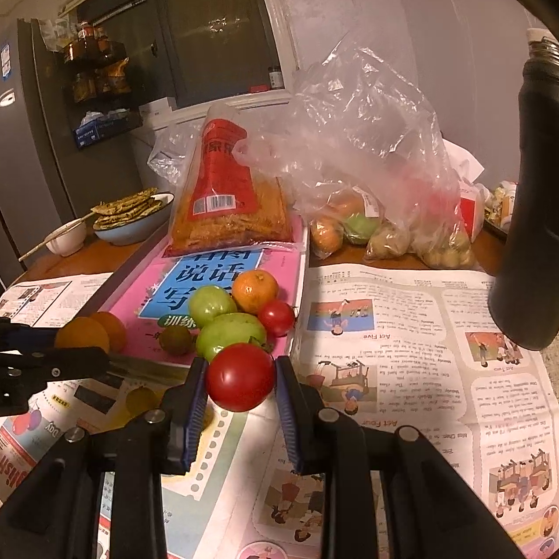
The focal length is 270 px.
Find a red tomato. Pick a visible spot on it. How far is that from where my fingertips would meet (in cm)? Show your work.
Where the fingertips would meet: pixel (245, 369), depth ≈ 12.9 cm
Red tomato: pixel (241, 373), depth ≈ 10.5 cm
Forward = object depth - fingertip depth = 10.5 - 12.9 = -2.4 cm
Right of the fingertips ≈ -0.2 cm
Down from the fingertips ≈ -0.5 cm
Straight-line distance = √(forward² + right² + down²) = √((-2.4)² + (-0.2)² + (-0.5)²) = 2.5 cm
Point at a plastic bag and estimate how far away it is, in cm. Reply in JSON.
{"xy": [229, 205], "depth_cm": 33.3}
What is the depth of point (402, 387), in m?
0.165
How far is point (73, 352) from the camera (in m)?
0.127
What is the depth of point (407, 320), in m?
0.216
